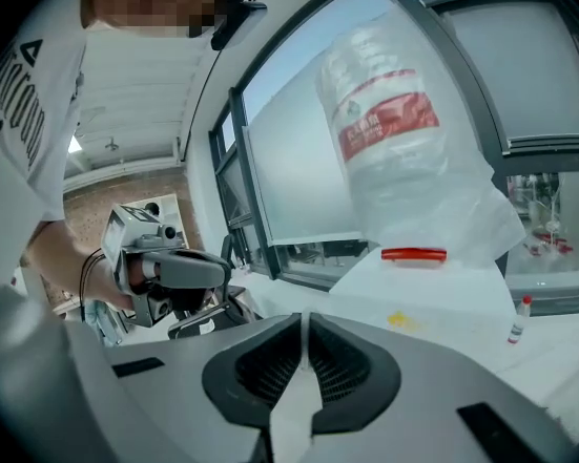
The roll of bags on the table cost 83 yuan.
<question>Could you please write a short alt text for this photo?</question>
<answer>A gripper's view of a white tabletop with a large plastic bag near the windows, and a person at the left.</answer>
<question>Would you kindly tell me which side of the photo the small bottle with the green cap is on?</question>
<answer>The right side, but its cap is red.</answer>
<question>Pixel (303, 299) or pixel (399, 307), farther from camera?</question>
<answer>Pixel (303, 299)</answer>
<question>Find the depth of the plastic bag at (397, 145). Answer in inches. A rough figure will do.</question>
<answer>Approximately 7 inches</answer>
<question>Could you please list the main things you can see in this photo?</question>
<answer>I can see a plastic bag with a red label, a red object, a small bottle, windows with blinds, and a person's arm with a gripper device.</answer>
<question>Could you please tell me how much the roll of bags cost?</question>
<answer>83 yuan</answer>
